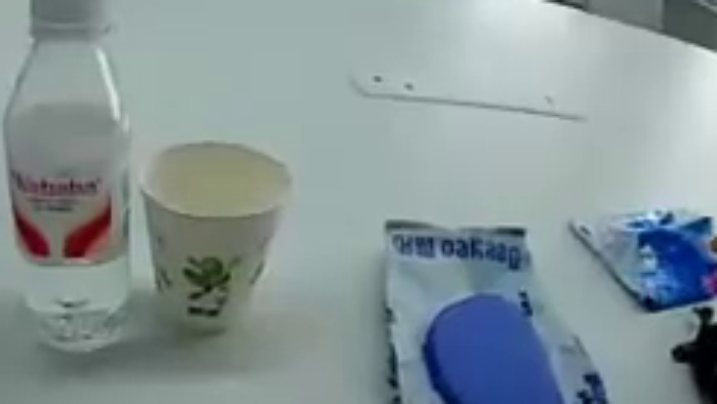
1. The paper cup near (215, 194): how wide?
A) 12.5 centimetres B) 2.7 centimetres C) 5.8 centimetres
C
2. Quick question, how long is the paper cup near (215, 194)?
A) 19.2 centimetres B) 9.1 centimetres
B
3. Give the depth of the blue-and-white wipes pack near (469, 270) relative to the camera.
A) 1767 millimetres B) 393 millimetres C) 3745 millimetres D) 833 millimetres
B
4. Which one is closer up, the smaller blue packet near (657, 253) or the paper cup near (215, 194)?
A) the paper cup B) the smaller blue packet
A
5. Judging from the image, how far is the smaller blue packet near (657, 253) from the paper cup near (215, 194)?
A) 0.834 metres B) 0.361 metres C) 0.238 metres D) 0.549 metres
B
